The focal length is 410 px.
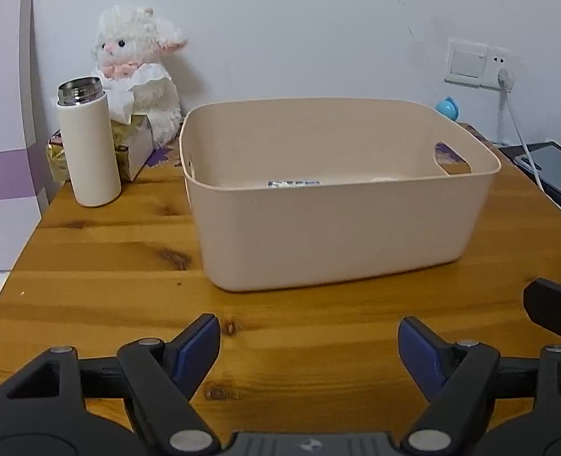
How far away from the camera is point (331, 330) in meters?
0.341

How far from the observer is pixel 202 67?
681 millimetres

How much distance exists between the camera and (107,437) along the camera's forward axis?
5.9 cm

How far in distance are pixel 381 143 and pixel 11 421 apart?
0.509 meters

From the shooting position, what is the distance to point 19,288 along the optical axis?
36.1 cm

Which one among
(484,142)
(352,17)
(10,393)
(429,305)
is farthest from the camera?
(484,142)

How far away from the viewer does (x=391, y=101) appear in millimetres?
481

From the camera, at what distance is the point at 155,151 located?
617 mm

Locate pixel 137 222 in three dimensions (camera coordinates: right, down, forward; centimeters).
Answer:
(-17.1, -0.7, 46.3)

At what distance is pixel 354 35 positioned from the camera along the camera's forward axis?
668mm

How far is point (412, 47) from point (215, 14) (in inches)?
14.54

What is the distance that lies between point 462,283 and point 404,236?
10.3 cm

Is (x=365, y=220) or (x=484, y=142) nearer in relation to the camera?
(x=365, y=220)

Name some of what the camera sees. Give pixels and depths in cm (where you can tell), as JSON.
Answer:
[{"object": "wooden table", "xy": [104, 284], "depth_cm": 37.7}, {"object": "white flask", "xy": [88, 148], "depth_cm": 44.0}, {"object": "tissue box", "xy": [134, 137], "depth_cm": 53.0}, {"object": "plush lamb", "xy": [137, 66], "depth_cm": 56.2}, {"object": "beige plastic basket", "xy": [338, 229], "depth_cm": 32.1}, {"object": "blue-and-white packet", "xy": [293, 183]}]

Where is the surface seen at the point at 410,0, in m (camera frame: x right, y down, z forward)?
(0.230, -0.417, 0.630)

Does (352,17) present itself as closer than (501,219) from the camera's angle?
No

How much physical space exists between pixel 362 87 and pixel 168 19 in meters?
0.382

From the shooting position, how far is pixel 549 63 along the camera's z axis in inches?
27.72
